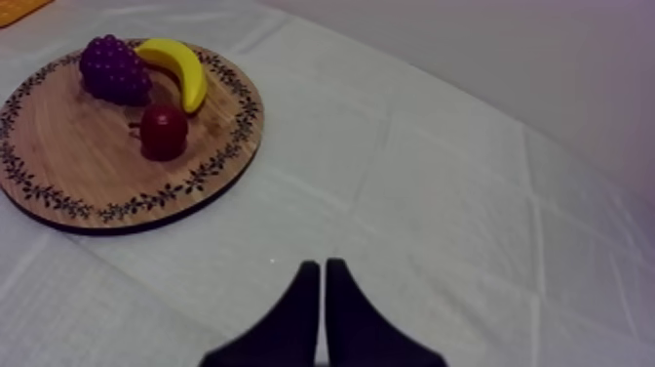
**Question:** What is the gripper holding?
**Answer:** Nothing

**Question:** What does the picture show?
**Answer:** A dark gripper is over a table with a white covering, where a round wooden board with a leafy border holds toy-like grapes, a banana and a small red fruit.

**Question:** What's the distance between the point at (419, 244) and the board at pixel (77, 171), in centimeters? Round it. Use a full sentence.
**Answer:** The estimated distance from the board at pixel (77, 171) to the point at (419, 244) is 32 cm.

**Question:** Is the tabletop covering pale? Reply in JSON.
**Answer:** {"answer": "yes"}

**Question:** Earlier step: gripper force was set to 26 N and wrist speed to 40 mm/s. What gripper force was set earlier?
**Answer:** 26 N

